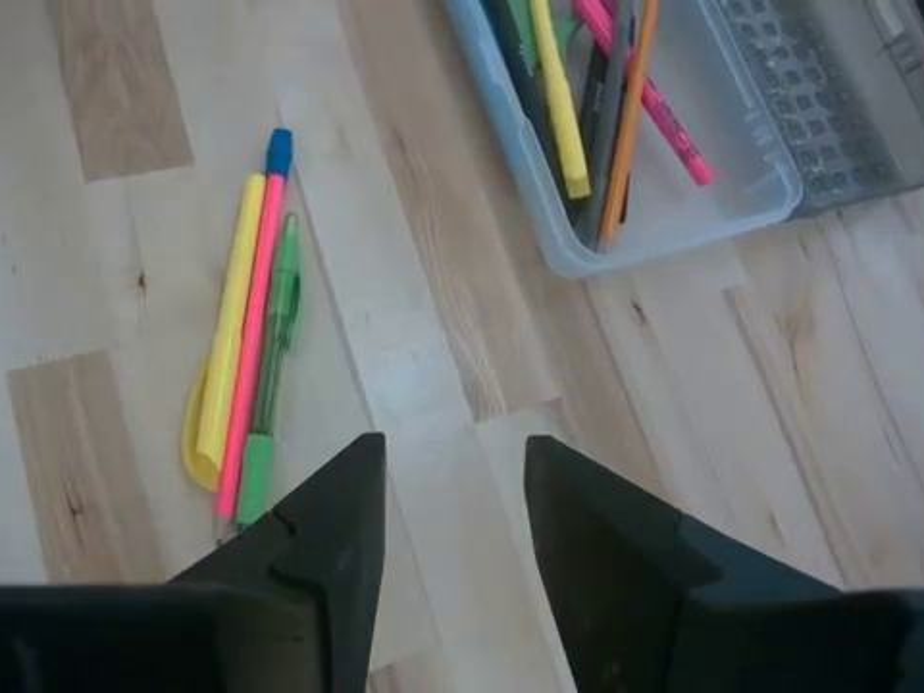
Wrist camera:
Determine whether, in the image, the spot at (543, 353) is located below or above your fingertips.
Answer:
Above
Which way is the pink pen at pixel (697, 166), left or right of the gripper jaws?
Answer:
Right
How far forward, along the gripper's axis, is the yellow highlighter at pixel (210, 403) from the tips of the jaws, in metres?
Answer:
0.128 m
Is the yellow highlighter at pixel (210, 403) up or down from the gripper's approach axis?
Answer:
Down
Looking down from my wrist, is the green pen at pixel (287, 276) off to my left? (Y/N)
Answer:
Y
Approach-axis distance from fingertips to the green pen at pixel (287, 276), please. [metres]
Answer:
0.166 m
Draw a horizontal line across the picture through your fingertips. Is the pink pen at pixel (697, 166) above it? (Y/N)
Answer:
Y
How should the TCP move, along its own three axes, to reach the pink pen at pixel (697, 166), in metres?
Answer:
Right 0.143 m, up 0.031 m and forward 0.235 m
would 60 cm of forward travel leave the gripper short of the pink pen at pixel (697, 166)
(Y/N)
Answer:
N
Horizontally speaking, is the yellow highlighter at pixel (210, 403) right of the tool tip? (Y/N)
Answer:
N
